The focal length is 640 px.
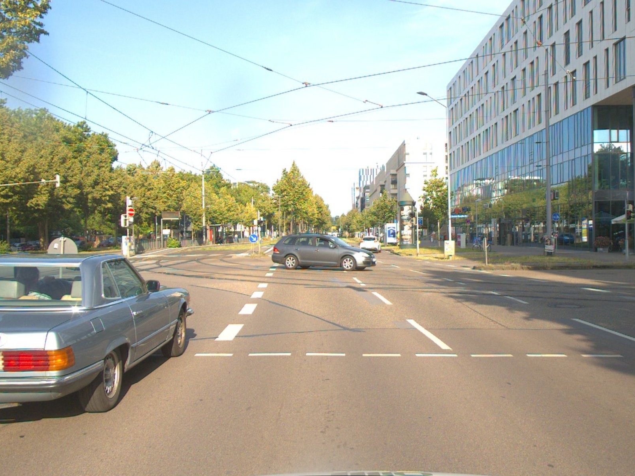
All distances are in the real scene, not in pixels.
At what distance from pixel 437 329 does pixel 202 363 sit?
4071mm

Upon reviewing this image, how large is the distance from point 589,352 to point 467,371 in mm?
2179

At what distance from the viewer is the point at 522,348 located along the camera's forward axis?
831cm

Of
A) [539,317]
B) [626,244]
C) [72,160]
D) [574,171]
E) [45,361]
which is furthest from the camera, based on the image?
[72,160]

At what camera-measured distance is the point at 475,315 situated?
38.0 ft

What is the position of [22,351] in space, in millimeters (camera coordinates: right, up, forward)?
(-1985, -731, 4425)

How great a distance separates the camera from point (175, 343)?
7.83 meters

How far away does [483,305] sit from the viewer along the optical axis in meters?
13.1

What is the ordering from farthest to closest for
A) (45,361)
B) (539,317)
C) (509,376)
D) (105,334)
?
(539,317), (509,376), (105,334), (45,361)

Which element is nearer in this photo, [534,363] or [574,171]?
[534,363]

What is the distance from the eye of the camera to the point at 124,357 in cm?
578

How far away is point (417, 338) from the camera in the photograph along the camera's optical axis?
9.25 metres

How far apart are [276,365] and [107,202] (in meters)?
75.9

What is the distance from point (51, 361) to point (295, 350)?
4208 mm

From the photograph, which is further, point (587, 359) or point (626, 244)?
point (626, 244)

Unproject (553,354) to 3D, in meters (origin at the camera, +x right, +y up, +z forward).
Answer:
(2.99, -1.42, 8.02)

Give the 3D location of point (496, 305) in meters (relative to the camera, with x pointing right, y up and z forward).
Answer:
(3.71, -1.34, 13.14)

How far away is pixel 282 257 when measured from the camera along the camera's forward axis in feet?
90.4

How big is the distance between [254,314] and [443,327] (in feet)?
11.8

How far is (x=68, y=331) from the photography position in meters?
4.58

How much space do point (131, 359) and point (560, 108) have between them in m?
55.0

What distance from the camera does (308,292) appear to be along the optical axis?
1625 cm
